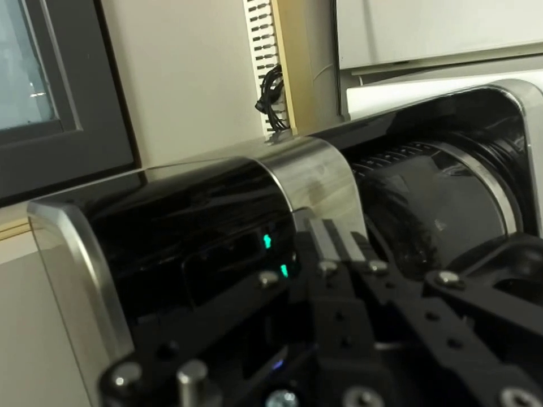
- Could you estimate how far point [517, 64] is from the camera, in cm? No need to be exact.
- It's about 46 cm away.
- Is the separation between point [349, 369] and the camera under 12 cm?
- Yes
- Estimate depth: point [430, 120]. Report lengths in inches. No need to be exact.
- Roughly 13 in.
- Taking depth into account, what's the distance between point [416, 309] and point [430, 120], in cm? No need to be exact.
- Around 27 cm, point to point.
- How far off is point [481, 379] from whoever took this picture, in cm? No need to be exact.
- 8 cm.
